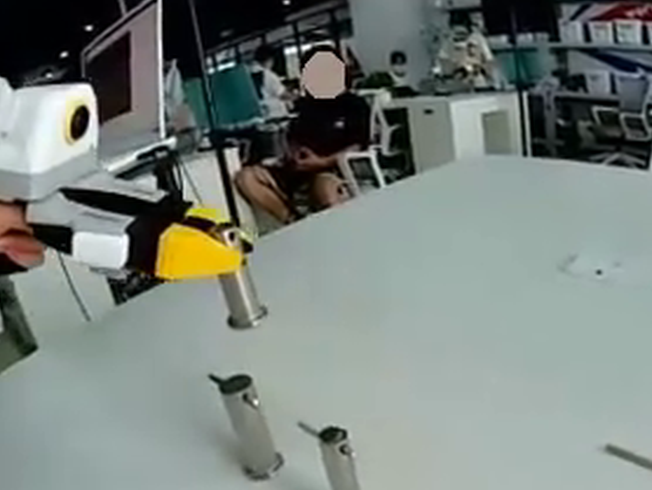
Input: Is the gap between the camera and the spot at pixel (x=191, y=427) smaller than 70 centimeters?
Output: Yes
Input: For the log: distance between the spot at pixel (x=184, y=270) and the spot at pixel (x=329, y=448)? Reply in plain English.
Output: The spot at pixel (x=184, y=270) and the spot at pixel (x=329, y=448) sit about 12.5 centimeters from each other.
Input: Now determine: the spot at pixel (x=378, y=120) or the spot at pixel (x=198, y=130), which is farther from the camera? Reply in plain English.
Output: Between the spot at pixel (x=378, y=120) and the spot at pixel (x=198, y=130), the more distant from the lens is the spot at pixel (x=378, y=120).
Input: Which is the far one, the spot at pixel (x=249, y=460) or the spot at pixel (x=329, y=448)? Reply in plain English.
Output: Of the spot at pixel (x=249, y=460) and the spot at pixel (x=329, y=448), the one farther from the camera is the spot at pixel (x=249, y=460).
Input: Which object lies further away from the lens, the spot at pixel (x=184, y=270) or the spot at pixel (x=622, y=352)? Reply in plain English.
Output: Of the pair the spot at pixel (x=184, y=270) and the spot at pixel (x=622, y=352), the one farther out is the spot at pixel (x=622, y=352).
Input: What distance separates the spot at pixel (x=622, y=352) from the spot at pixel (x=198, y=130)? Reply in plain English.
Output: The distance separating the spot at pixel (x=622, y=352) and the spot at pixel (x=198, y=130) is roughly 199.9 centimeters.
